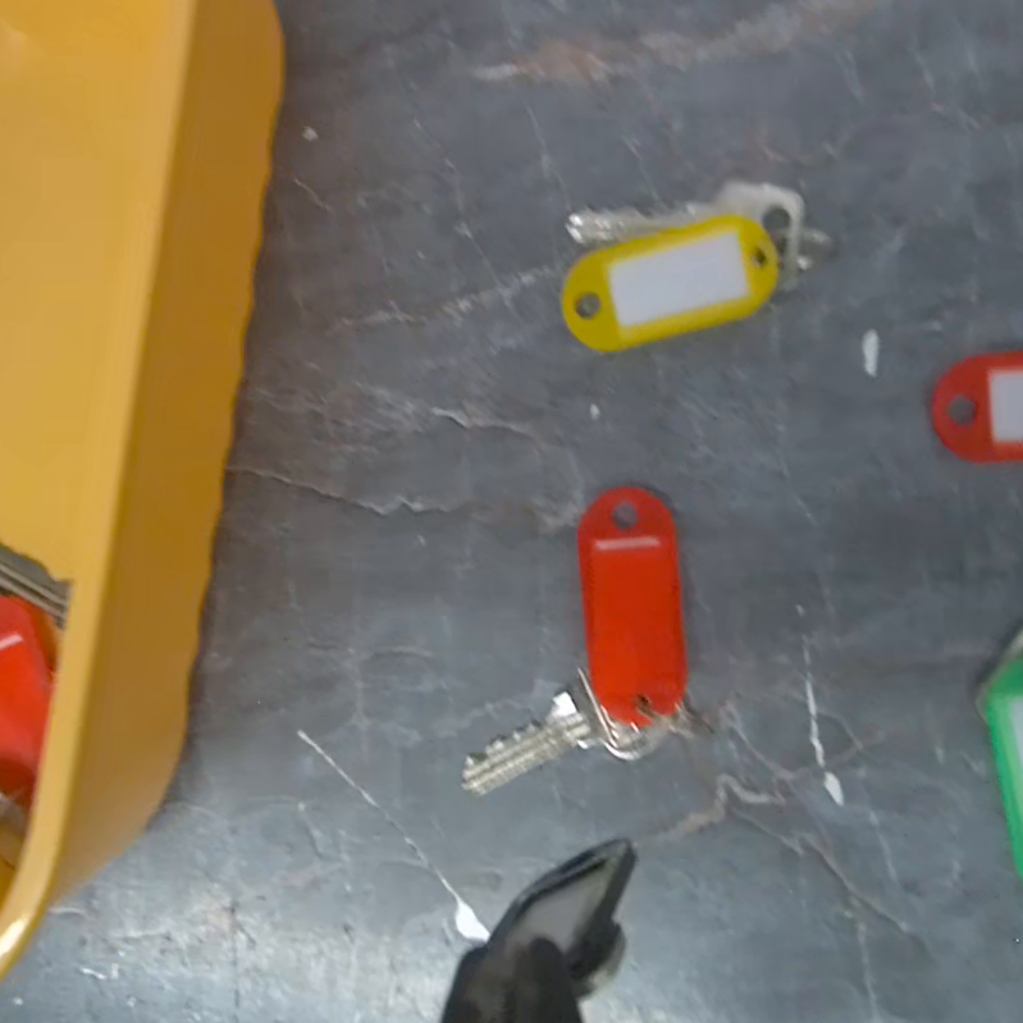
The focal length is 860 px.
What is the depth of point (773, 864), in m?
0.188
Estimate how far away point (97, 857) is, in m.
0.169
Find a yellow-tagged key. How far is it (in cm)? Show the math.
Pixel: (692, 277)
Edge pixels: (563, 313), (779, 254)
Apparent size = √((779 − 563)² + (313 − 254)²) = 224 px
Real size ≈ 5.0 cm
Depth = focal length × real size ÷ apparent size = 860 × 5.0 ÷ 224 = 19.2 cm
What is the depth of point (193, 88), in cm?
15.7
